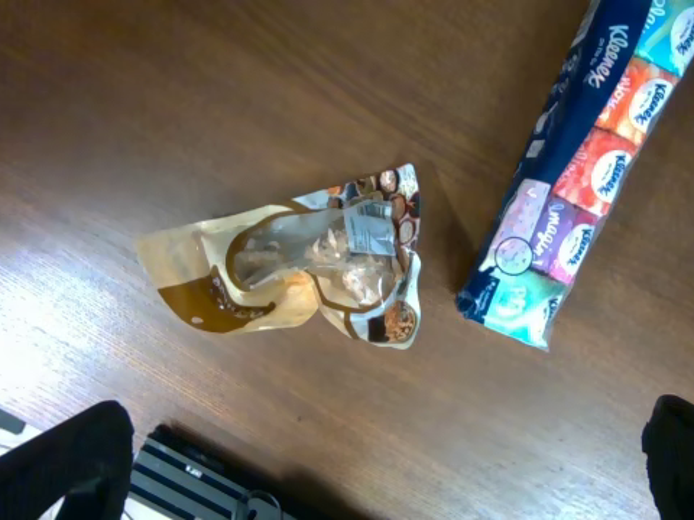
The horizontal offset in the image from the tool tip to the brown snack pouch seen at (311, 253) is 0.08 m left.
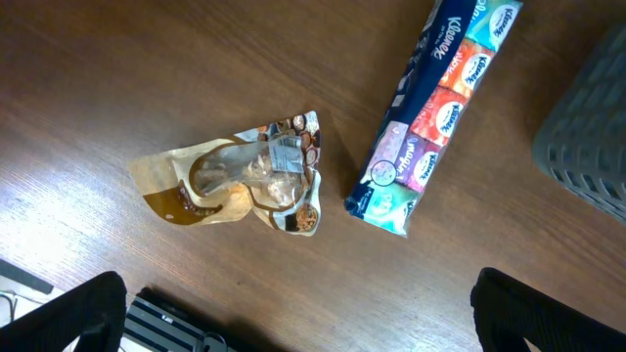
The horizontal offset in the image from the tool tip to the brown snack pouch seen at (246, 171) is 0.08 m left.
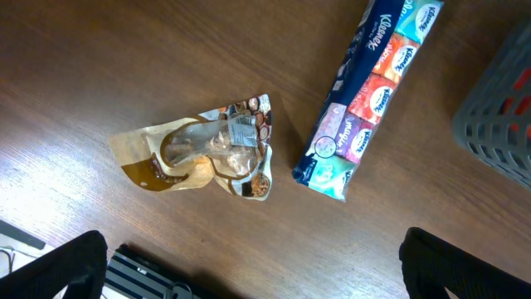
The horizontal offset in the image from the tool tip to the brown snack pouch seen at (209, 145) is 0.08 m left.
